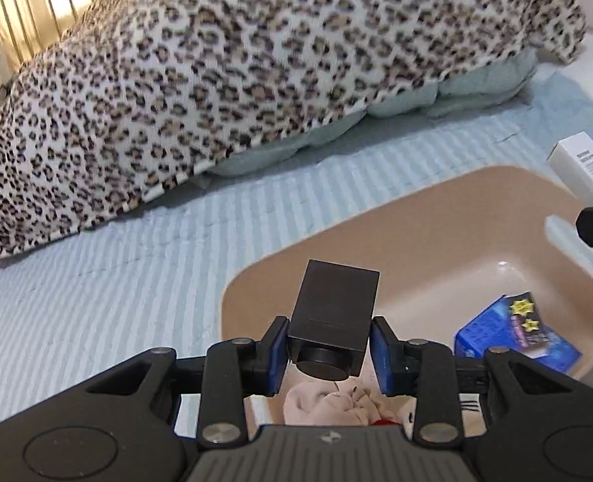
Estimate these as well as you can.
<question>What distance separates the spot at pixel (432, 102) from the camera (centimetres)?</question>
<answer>65 centimetres</answer>
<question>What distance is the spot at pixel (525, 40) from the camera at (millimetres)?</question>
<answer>506 millimetres</answer>
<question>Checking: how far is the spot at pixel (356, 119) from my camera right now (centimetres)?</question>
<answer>67 centimetres</answer>
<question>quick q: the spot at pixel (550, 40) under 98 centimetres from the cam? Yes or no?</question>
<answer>Yes</answer>
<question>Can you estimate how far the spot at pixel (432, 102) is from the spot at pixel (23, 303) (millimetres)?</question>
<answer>853 millimetres</answer>
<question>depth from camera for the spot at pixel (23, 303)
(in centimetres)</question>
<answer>52 centimetres</answer>
